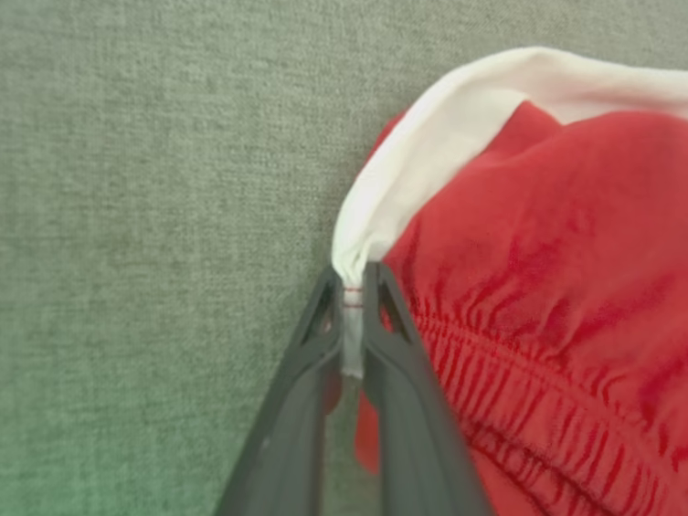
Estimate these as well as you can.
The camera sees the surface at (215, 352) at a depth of 9.1 cm.
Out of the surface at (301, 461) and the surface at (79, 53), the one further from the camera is the surface at (79, 53).
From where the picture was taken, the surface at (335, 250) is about 10.0 cm away.
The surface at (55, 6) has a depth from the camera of 9.0 cm.
